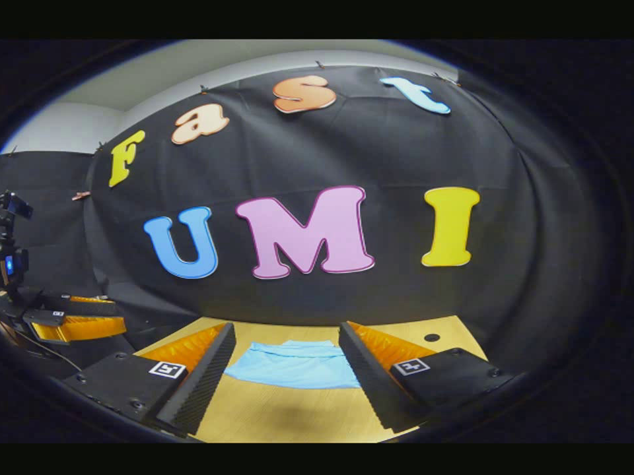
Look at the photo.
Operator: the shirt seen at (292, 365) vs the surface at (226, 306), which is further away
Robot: For the shirt seen at (292, 365) versus the surface at (226, 306), the deeper object is the surface at (226, 306).
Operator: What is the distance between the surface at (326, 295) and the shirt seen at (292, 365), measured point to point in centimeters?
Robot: The shirt seen at (292, 365) lies at a distance from the surface at (326, 295) of about 28cm.
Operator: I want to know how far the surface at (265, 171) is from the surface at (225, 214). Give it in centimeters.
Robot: A straight line from the surface at (265, 171) to the surface at (225, 214) would be 19cm long.
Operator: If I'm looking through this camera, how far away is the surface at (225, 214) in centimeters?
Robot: Along the camera's viewing axis, the surface at (225, 214) is 59cm out.
